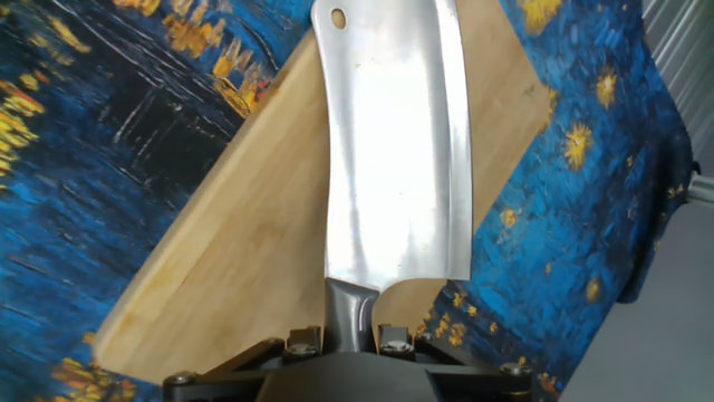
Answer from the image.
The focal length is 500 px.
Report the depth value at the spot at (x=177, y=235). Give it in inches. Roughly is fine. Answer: 11 inches
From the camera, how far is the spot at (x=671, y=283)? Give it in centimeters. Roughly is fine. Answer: 75 centimeters
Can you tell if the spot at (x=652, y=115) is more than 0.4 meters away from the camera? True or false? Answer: true
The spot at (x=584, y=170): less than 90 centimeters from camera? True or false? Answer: true
